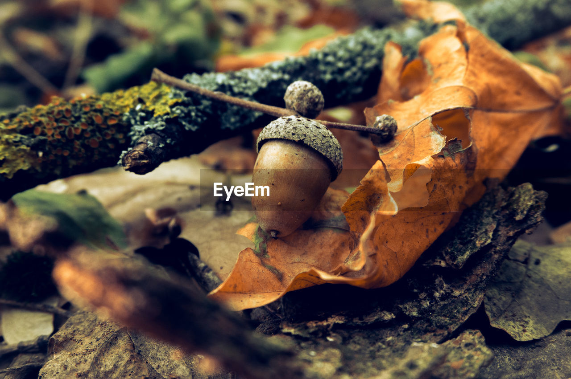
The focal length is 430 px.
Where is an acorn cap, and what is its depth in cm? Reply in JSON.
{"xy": [305, 137], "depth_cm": 9.4}
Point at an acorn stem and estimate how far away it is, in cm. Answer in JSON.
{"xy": [248, 103], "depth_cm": 10.7}
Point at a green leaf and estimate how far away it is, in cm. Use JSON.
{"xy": [75, 216], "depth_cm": 11.5}
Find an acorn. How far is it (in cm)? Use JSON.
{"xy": [293, 173], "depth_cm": 9.3}
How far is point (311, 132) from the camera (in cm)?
9.5
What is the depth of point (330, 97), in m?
0.129
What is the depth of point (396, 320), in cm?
8.6
